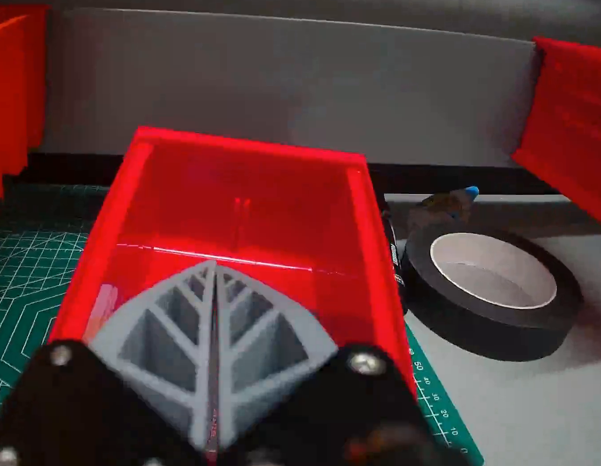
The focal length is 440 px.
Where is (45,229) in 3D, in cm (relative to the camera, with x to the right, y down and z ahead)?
(-17.8, 0.3, 28.3)

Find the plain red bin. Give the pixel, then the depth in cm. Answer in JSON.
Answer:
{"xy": [239, 203], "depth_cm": 21.1}

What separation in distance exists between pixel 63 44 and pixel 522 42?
0.845 feet

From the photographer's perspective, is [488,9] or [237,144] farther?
[488,9]

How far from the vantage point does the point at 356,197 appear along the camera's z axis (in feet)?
0.612

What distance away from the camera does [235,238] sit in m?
0.229

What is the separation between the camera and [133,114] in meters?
0.216

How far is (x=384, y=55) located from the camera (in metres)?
0.230

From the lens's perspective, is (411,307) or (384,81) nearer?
(384,81)

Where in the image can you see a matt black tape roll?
[490, 294]

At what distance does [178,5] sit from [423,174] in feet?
0.849

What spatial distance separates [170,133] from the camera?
0.185 meters

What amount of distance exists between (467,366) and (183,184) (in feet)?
0.583

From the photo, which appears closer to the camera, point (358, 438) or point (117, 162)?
point (358, 438)

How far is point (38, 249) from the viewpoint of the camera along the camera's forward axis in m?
0.264

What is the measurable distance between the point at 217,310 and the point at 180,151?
104mm

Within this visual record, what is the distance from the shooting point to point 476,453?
204mm

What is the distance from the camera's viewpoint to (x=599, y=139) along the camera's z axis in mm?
224

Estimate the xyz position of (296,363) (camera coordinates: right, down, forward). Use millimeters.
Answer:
(0, 26, 91)
